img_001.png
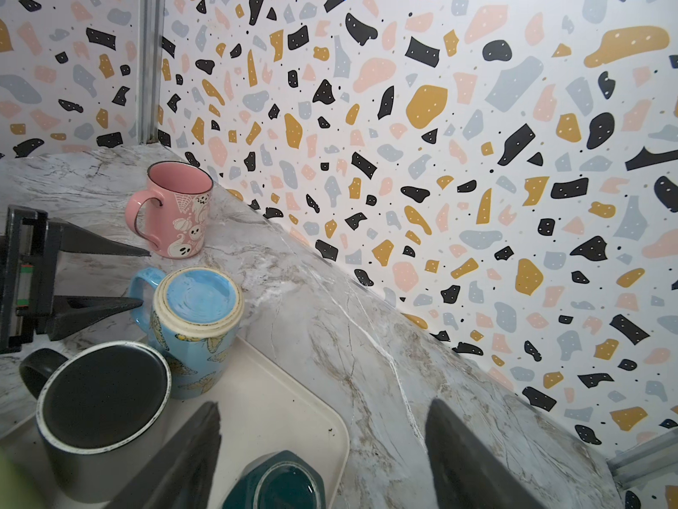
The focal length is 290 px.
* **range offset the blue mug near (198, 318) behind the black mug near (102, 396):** 57 mm.
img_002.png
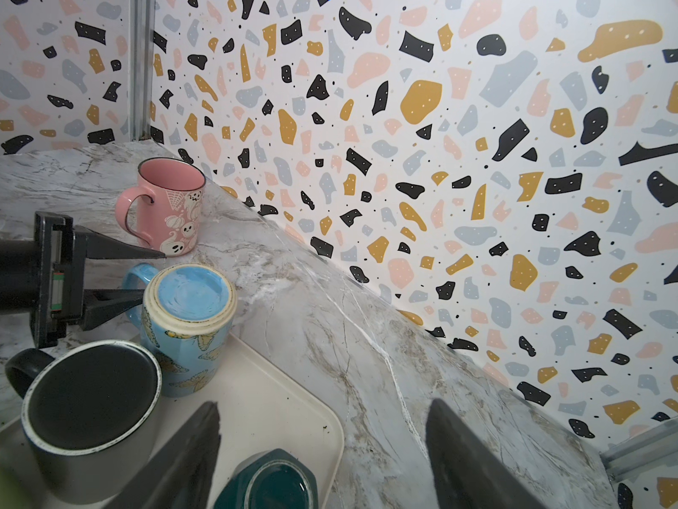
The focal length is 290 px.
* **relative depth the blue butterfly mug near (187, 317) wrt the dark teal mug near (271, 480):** 54 mm.
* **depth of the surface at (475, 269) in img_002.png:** 542 mm.
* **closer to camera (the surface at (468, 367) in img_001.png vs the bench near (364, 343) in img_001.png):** The bench near (364, 343) in img_001.png.
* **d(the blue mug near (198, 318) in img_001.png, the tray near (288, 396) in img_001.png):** 168 mm.
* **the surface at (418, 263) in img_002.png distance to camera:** 577 mm.
